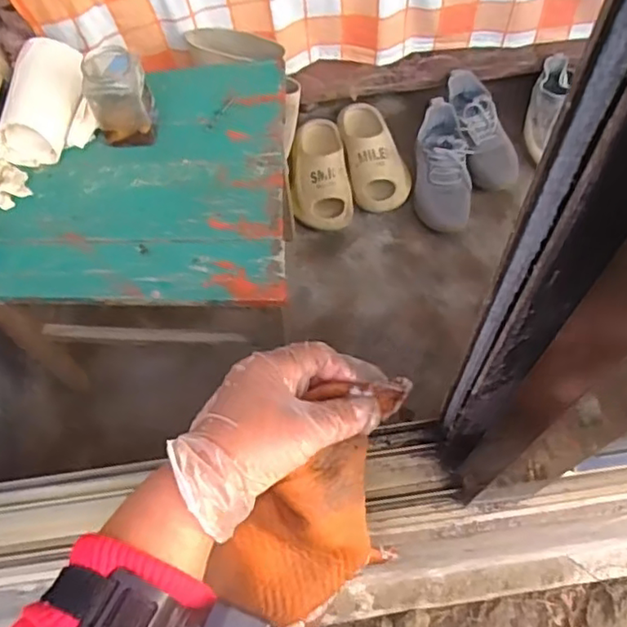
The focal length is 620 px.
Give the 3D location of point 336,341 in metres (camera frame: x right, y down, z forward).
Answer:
(0.043, 0.052, 1.147)

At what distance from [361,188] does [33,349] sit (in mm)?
690

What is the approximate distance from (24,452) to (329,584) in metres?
0.85

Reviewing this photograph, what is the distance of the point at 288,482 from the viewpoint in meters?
0.38

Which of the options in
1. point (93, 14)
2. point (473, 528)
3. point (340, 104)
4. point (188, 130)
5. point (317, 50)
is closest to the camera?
point (473, 528)

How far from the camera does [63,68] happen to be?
0.82 meters

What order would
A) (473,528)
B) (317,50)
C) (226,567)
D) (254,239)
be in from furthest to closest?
(317,50), (254,239), (473,528), (226,567)

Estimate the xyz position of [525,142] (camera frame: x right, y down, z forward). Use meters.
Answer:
(0.385, -0.311, 1.127)

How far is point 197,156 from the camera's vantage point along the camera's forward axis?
2.711ft

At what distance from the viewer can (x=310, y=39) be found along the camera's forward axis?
3.978 ft

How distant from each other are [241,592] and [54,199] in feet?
1.95

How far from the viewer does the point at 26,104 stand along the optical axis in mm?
798

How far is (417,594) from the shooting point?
3.258 feet

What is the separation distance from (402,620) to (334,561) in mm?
730

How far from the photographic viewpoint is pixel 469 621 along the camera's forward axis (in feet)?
3.53

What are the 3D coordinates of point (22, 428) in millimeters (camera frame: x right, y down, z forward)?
(-508, 200, 1083)

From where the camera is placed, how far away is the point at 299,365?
1.232 feet

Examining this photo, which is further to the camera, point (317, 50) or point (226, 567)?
point (317, 50)

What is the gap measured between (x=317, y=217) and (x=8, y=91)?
1.990ft

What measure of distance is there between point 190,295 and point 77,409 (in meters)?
0.55

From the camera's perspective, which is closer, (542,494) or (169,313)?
(542,494)

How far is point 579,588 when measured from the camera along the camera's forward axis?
3.539 ft
